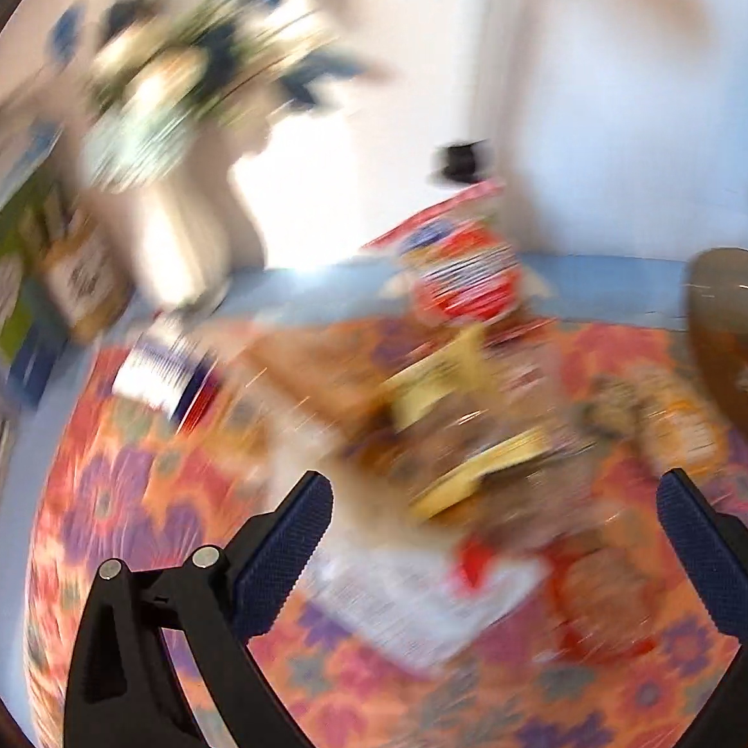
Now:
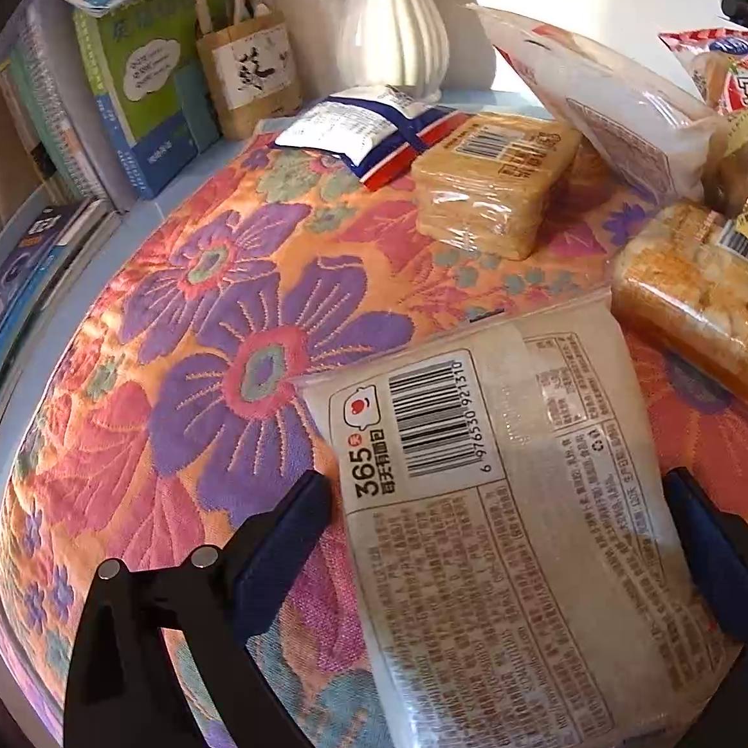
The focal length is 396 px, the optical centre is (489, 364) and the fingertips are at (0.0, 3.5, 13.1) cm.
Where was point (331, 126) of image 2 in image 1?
[150, 375]
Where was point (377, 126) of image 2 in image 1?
[179, 378]
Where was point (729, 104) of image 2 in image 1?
[419, 308]
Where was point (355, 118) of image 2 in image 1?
[163, 368]
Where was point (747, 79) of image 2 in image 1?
[439, 272]
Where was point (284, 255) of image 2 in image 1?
[151, 497]
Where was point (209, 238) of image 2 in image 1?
[97, 478]
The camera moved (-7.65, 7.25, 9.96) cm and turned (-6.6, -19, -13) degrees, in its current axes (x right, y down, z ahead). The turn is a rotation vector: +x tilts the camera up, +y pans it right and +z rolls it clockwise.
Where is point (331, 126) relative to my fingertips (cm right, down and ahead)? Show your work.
Match in image 1: (150, 375)
Lens distortion: too large to triangulate
Depth by eye ≈ 19.0 cm
Right of the camera ≈ -9.4 cm
Down from the camera ≈ -14.1 cm
Offset = (right, down, depth) − fingertips = (-9.4, -14.1, 19.0) − (0.0, 3.5, 13.1) = (-9.4, -17.6, 5.9) cm
Between the fingers? no
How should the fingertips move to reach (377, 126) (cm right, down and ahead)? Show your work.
Match in image 1: (179, 378)
Lens distortion: too large to triangulate
Depth by eye ≈ 18.7 cm
Right of the camera ≈ -6.3 cm
Down from the camera ≈ -13.4 cm
Offset = (right, down, depth) − fingertips = (-6.3, -13.4, 18.7) − (0.0, 3.5, 13.1) = (-6.3, -16.9, 5.6) cm
Between the fingers? no
